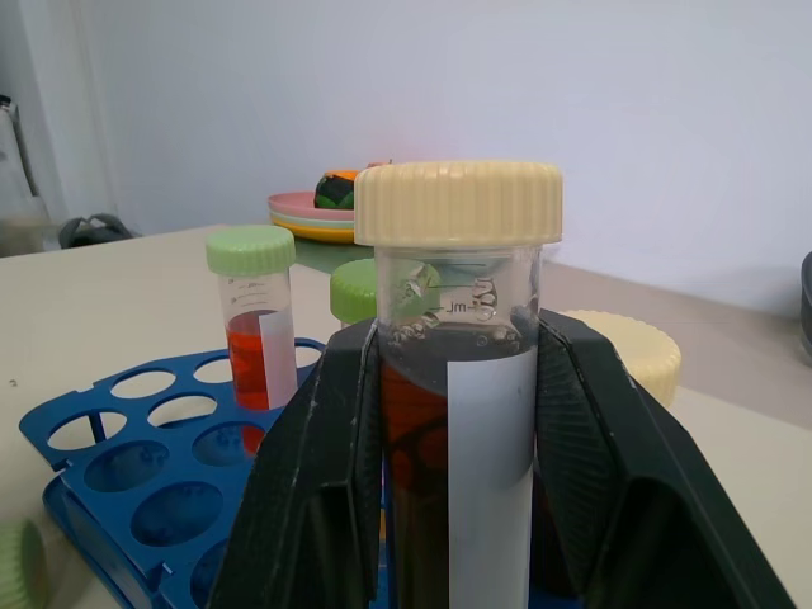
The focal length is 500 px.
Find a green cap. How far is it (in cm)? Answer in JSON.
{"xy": [241, 250], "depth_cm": 18.6}
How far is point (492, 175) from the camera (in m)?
0.067
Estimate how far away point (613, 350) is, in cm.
7.4
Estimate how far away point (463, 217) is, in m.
0.068
